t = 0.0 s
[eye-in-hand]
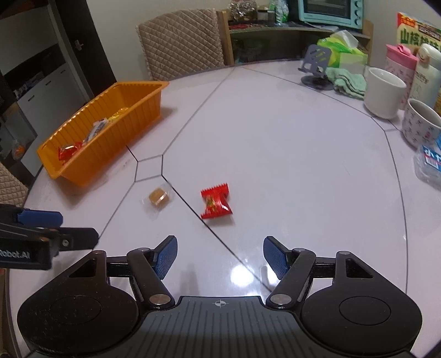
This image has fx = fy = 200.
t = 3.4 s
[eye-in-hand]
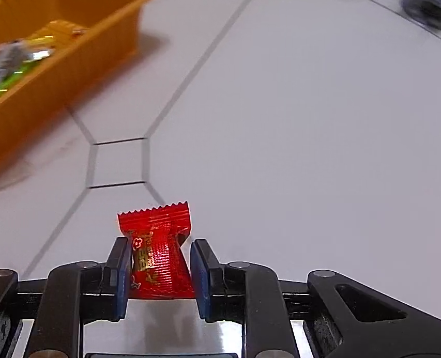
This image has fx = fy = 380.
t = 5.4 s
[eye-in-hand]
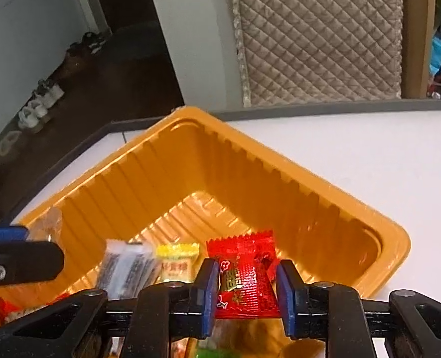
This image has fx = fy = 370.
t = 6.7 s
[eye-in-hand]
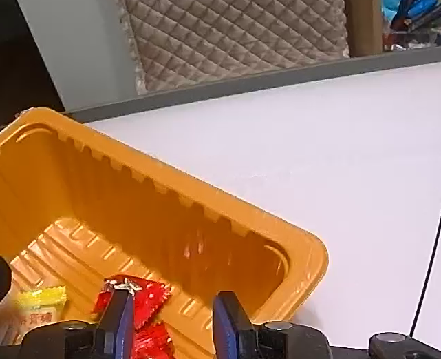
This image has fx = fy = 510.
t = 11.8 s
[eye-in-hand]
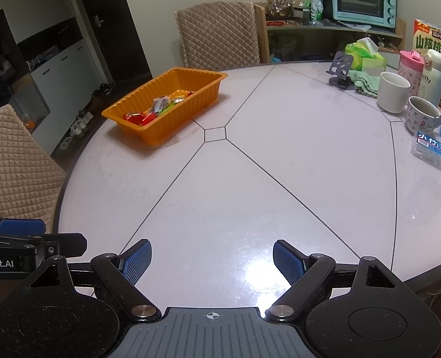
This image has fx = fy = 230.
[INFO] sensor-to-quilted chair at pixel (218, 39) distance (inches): 45
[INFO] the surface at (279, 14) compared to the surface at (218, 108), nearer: surface at (218, 108)
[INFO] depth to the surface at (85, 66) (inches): 95
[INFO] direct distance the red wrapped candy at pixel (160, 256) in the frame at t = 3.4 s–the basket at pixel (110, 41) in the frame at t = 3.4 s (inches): 10
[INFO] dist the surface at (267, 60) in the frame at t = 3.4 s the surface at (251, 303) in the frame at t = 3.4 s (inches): 13
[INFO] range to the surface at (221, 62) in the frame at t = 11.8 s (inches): 49
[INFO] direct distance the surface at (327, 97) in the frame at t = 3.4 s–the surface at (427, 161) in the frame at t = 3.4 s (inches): 4
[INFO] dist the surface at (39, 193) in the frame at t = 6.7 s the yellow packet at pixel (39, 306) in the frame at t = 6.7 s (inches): 3
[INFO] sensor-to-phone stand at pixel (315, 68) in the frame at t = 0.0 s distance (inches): 14
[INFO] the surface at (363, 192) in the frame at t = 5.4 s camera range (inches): 12
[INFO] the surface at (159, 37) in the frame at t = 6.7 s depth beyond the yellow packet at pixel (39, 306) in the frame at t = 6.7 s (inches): 28
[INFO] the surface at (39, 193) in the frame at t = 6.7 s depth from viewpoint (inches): 12
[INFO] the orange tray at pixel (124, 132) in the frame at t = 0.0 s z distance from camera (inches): 13
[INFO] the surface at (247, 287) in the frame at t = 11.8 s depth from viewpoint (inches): 11
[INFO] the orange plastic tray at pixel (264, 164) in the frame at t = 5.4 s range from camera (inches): 10
